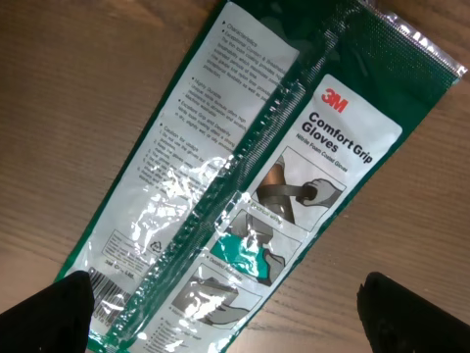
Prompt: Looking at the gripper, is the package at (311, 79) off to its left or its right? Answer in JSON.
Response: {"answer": "right"}

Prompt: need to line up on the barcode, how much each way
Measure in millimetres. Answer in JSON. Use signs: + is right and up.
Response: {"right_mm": -79, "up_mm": -103}

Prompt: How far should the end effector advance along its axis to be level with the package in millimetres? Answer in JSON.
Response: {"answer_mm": 114}

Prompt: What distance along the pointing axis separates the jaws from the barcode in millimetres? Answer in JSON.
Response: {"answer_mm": 93}

